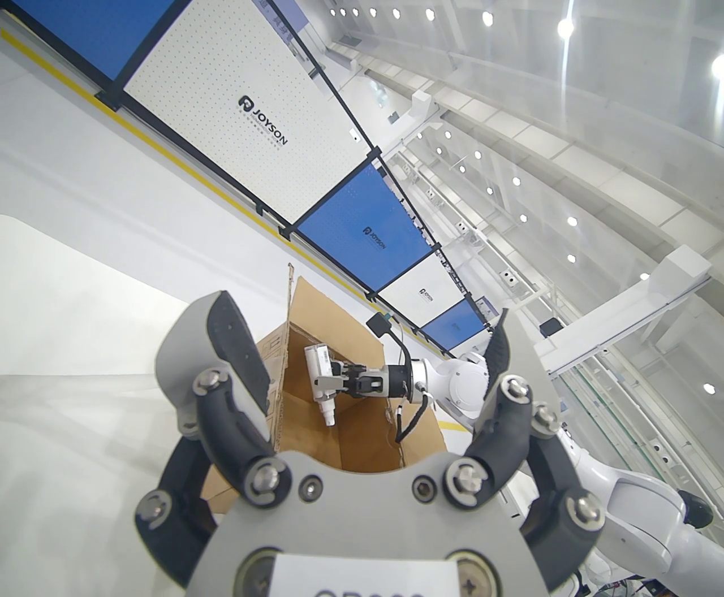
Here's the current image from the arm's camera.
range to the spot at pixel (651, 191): 245in
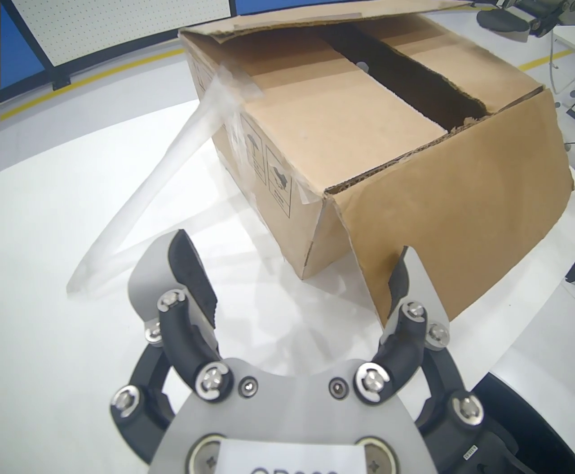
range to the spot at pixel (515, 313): 10in
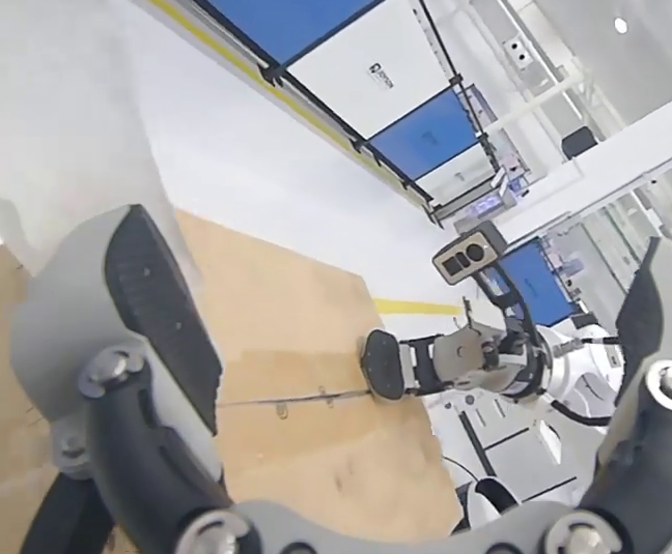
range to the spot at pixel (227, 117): 97in
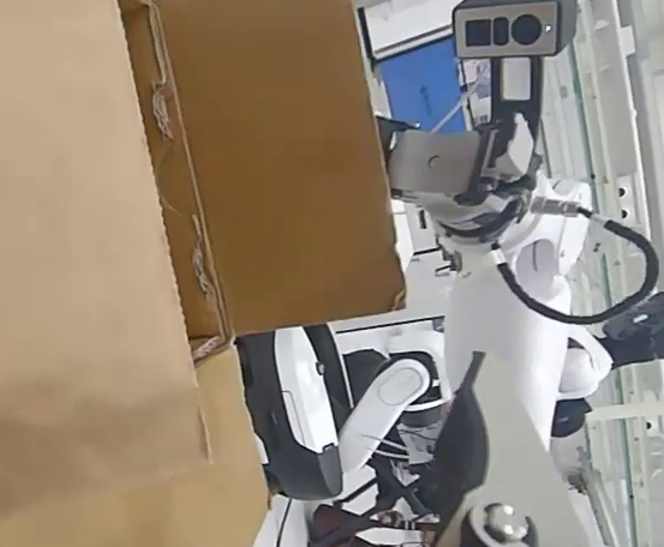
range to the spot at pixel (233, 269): 16in
